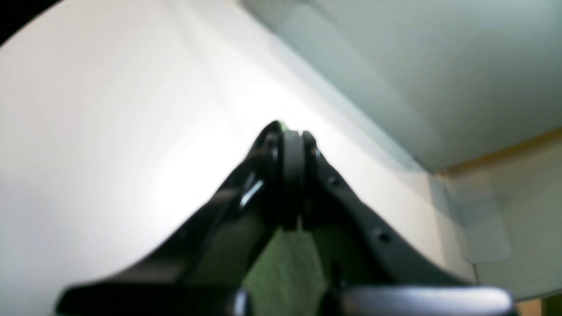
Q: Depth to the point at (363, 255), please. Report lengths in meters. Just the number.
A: 0.061
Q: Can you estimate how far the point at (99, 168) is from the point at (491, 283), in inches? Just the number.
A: 35.8
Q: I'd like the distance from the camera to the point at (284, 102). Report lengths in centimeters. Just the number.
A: 47.7
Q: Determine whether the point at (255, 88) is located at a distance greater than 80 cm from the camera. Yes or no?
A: No
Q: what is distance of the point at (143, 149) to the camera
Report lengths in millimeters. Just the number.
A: 294
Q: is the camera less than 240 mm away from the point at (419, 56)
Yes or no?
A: No
